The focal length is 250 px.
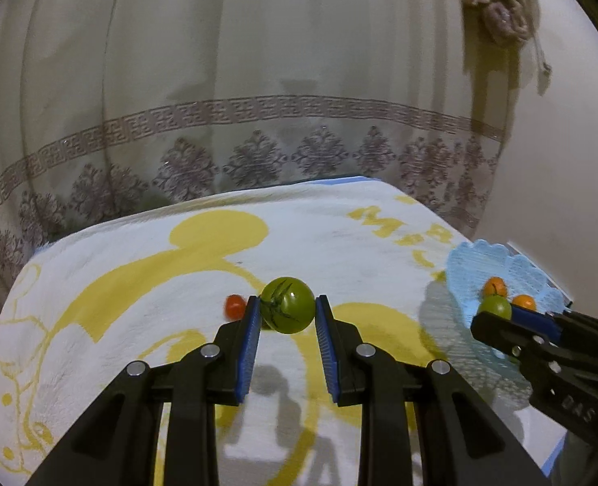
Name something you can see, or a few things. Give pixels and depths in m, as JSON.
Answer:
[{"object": "red tomato", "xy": [234, 306], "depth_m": 0.238}, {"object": "towel-covered tabletop", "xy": [136, 308], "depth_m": 0.234}]

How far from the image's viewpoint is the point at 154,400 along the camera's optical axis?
6.0cm

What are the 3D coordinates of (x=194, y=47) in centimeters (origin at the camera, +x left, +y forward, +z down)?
(18.1, 31.2, -34.7)

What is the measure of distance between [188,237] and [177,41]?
353 millimetres

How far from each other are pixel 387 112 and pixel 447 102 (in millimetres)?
178

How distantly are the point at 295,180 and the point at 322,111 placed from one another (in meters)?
0.176

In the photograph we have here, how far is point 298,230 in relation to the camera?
1.232ft

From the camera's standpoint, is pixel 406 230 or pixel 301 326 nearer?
pixel 301 326

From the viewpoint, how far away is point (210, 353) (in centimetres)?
7.6

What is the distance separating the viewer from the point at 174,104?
1.199 ft

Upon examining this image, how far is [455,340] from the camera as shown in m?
0.216

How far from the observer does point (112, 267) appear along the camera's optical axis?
0.275 meters

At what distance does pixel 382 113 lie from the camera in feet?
1.805

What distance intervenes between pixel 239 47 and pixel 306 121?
21.8 cm

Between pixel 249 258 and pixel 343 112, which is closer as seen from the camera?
pixel 249 258

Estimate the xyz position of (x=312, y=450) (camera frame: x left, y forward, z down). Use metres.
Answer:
(-0.013, 0.144, 0.162)

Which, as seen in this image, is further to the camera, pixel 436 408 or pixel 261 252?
pixel 261 252

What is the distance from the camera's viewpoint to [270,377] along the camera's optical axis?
7.80 inches
